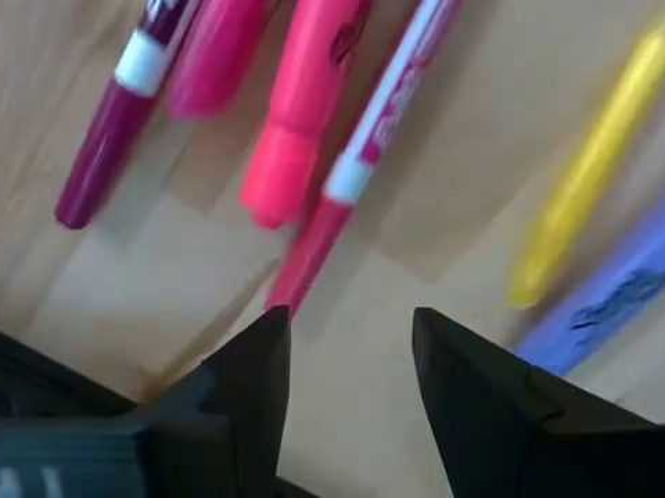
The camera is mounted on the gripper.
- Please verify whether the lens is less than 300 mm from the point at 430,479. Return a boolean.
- True
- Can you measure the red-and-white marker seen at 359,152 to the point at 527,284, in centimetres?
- Approximately 6.8 cm.
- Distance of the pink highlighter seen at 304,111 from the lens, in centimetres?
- Approximately 11.2 cm.
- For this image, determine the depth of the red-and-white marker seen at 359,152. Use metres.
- Approximately 0.122 m.
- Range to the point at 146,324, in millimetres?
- Approximately 153 mm.
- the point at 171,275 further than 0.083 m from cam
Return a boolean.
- True
